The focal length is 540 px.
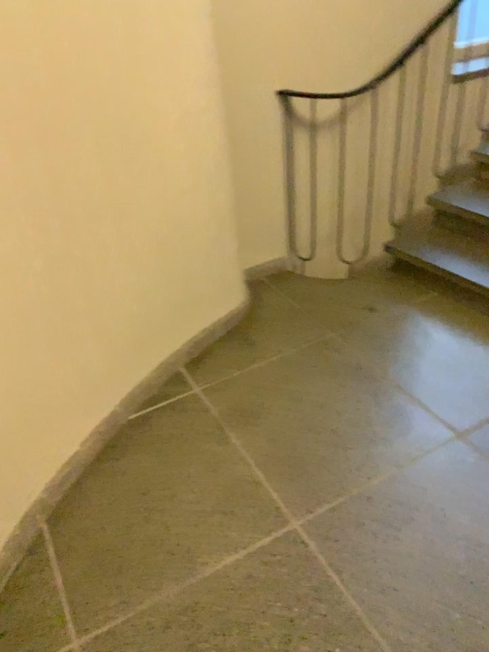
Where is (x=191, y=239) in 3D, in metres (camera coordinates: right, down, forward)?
(-0.21, -0.31, 2.12)

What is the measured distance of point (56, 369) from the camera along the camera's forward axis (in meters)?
1.66

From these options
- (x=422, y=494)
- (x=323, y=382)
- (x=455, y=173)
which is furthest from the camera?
(x=455, y=173)

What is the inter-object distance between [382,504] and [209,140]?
4.64 ft

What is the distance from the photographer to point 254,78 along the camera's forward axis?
2.36 metres

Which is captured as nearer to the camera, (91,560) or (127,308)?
(91,560)

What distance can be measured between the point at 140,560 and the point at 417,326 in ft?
5.08

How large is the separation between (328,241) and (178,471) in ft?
5.32

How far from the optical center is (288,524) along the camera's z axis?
1.63 meters

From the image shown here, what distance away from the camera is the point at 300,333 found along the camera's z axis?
96.3 inches

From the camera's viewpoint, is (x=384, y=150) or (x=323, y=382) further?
(x=384, y=150)

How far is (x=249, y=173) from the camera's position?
8.44 feet

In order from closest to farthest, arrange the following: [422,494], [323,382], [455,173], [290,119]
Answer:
[422,494] → [323,382] → [290,119] → [455,173]

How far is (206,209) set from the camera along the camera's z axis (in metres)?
2.13

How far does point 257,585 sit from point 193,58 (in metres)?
1.68

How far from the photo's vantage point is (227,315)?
244 centimetres

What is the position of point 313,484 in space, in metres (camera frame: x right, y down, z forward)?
(0.23, 0.54, 1.75)

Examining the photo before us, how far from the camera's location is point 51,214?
60.1 inches

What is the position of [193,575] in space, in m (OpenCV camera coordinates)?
(-0.14, 0.72, 1.51)

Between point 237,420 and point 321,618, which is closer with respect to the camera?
point 321,618

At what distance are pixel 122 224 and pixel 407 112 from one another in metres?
1.82

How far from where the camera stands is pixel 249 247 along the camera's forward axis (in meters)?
2.71

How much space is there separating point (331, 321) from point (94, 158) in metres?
1.34
